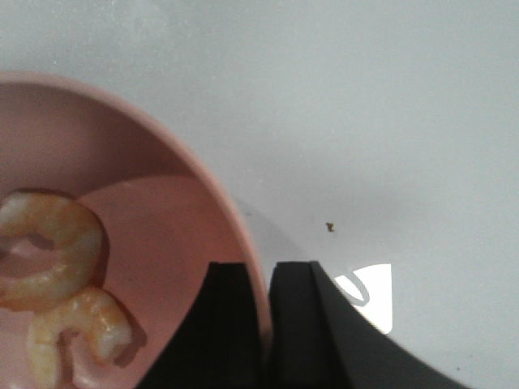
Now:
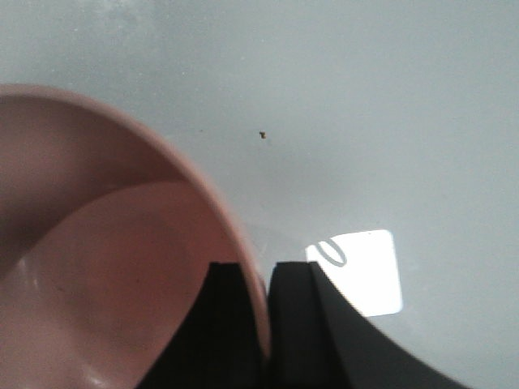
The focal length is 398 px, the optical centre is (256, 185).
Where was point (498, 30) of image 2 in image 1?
out of view
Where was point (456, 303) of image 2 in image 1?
out of view
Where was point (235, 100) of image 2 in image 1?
[295, 175]
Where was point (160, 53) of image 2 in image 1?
[200, 104]
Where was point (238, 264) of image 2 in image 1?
on the gripper
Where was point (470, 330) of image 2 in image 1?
out of view
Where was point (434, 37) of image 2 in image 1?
out of view
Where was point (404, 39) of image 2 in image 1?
out of view
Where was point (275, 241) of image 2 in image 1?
hidden
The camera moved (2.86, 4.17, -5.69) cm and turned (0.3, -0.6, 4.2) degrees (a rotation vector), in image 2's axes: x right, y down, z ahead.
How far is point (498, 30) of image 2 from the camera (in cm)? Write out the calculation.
Same point in image 1: out of view, so can't triangulate
Estimated depth ~ 21.8 cm
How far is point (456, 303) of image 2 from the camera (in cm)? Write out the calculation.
Same point in image 1: out of view, so can't triangulate
Estimated depth ~ 22.3 cm
